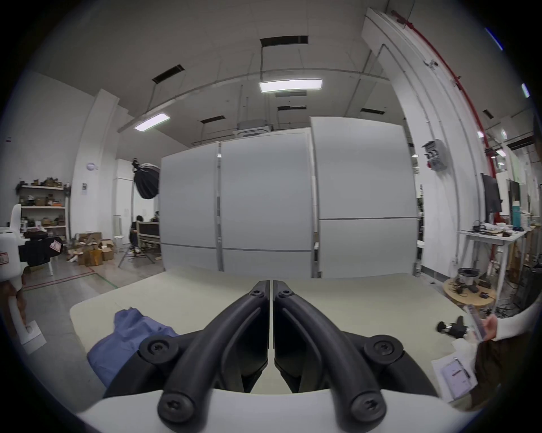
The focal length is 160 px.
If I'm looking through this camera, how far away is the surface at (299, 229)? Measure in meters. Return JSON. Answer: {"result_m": 1.53}
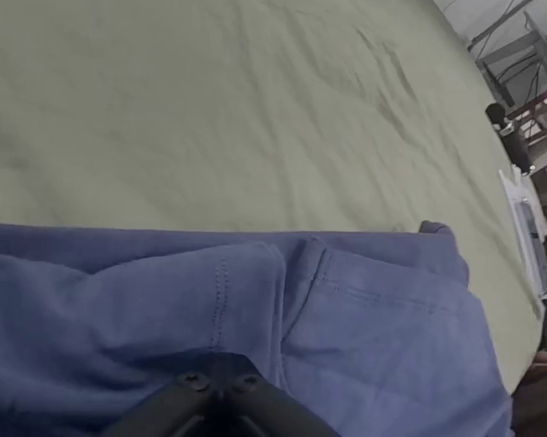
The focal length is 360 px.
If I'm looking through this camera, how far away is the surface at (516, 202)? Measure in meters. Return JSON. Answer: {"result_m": 0.54}
